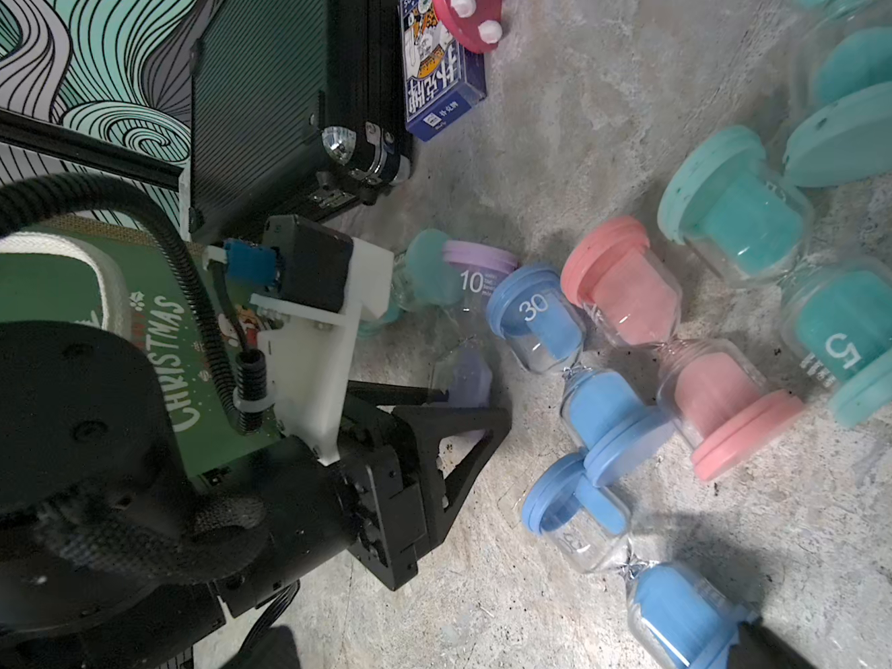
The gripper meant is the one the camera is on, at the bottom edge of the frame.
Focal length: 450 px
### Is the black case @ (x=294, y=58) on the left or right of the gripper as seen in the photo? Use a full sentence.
Aligning the TCP with the black case @ (x=294, y=58) requires a shift to the left.

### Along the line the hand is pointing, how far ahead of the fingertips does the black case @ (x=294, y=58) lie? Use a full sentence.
Only counting the approach direction, the black case @ (x=294, y=58) is forward of the fingertip plane by 13.0 inches.

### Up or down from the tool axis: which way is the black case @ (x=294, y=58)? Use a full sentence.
For pointing at the black case @ (x=294, y=58), the required vertical shift in the gripper frame is up.

